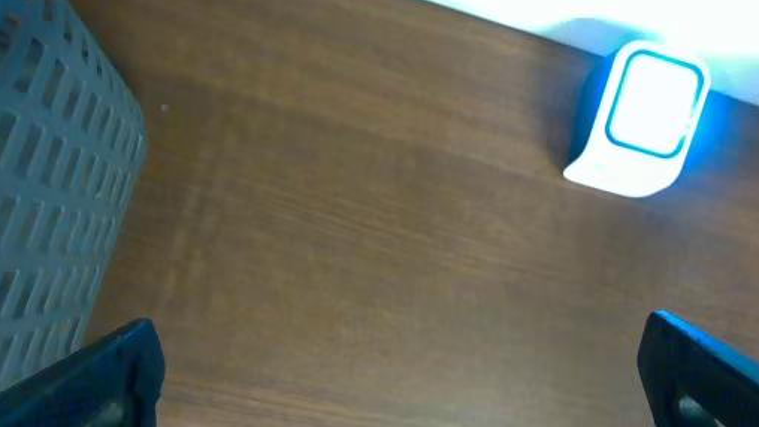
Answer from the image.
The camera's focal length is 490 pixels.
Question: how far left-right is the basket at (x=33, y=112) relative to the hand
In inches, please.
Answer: Left by 7.4 in

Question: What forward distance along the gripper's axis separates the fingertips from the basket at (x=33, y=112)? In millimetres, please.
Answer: 161 mm

